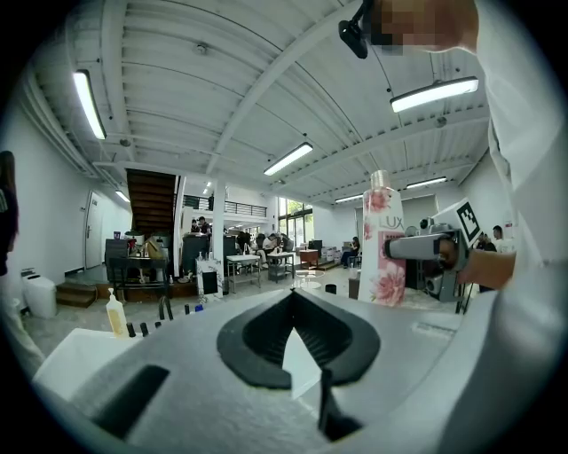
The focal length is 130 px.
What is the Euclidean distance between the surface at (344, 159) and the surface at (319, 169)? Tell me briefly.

~0.6m

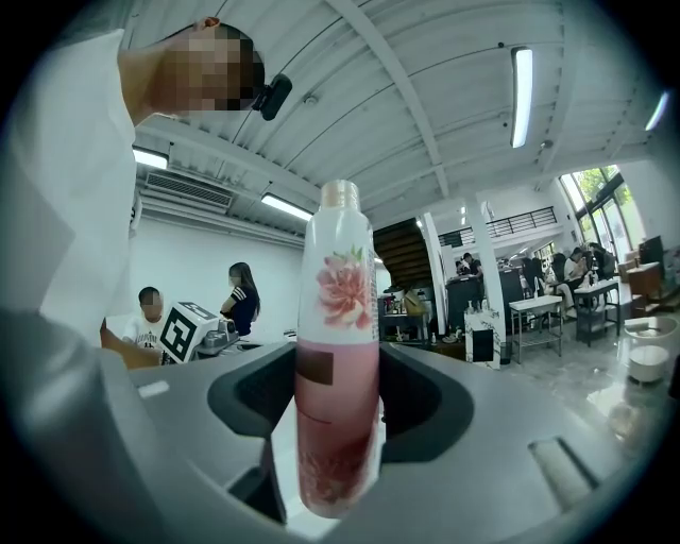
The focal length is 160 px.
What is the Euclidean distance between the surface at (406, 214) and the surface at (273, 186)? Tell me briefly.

~2.4m

